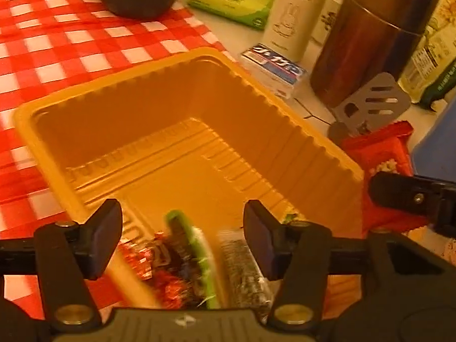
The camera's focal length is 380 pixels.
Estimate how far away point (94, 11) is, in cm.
51.8
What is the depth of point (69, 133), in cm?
29.3
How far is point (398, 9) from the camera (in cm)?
35.7
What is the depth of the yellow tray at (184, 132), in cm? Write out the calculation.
True size ≈ 16.7 cm
Opposite edges: (167, 57), (208, 240)
Apparent size = √((208 − 167)² + (240 − 57)²) = 188 px
Depth = focal length × true size ÷ apparent size = 380 × 16.7 ÷ 188 = 33.8 cm
